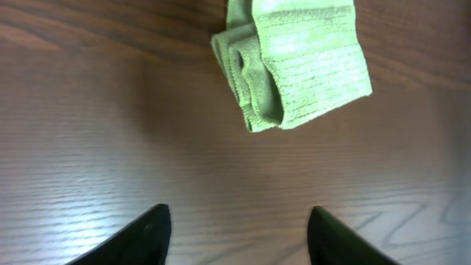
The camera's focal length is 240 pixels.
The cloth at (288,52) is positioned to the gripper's right.
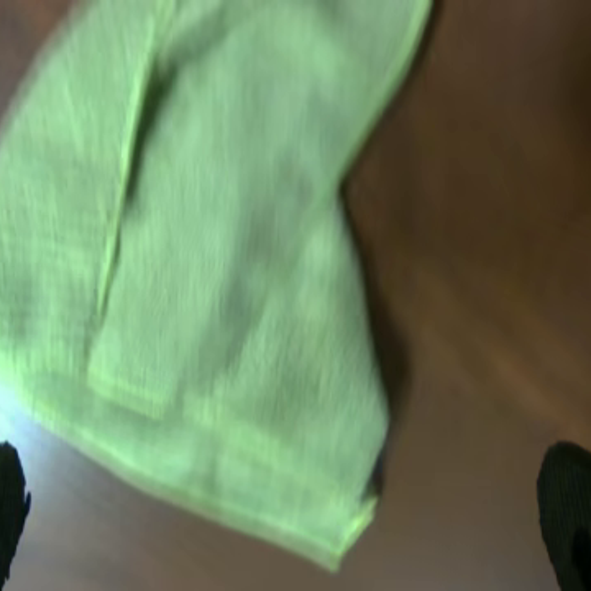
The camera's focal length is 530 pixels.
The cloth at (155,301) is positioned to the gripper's left.
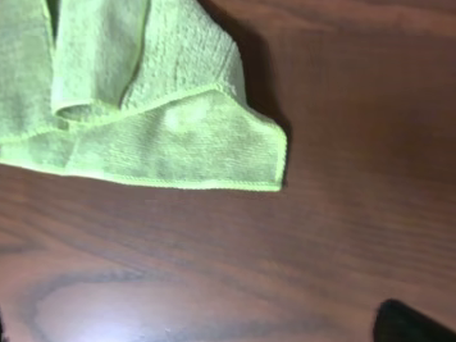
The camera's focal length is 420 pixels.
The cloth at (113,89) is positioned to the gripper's left.
